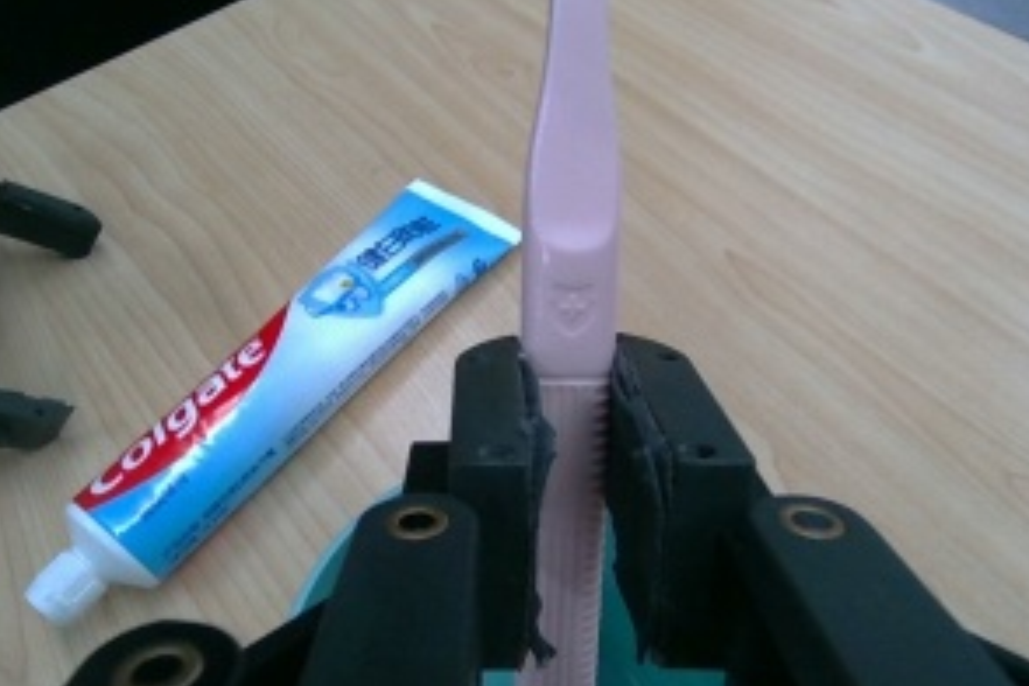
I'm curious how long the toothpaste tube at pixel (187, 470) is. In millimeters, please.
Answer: Roughly 211 mm
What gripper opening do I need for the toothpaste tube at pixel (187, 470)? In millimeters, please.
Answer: Roughly 37 mm
